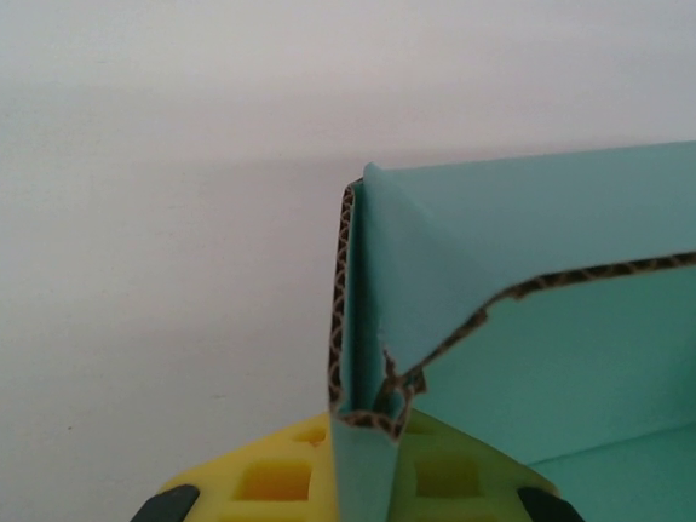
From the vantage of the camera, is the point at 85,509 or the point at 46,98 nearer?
the point at 85,509

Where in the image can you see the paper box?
(576,370)

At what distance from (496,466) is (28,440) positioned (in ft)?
0.408

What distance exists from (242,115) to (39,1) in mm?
105

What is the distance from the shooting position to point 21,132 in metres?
0.172

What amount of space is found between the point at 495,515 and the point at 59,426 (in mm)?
122

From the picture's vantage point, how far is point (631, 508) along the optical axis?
0.458 feet

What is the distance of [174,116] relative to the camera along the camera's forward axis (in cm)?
18.6

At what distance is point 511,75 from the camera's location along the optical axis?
0.228 m

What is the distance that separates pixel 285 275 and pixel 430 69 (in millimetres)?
127

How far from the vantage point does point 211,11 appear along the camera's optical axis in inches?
8.53

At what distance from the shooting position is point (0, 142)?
6.64 inches

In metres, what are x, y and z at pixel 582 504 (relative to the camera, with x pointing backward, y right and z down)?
(-0.138, 0.070, 0.072)

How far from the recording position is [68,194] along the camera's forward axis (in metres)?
0.163

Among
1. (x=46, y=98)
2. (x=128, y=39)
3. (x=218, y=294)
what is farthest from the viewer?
(x=128, y=39)

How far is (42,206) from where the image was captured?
16.0 cm

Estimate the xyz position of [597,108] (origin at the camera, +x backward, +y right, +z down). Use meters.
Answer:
(-0.227, 0.121, -0.074)

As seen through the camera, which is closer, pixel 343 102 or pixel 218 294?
pixel 218 294
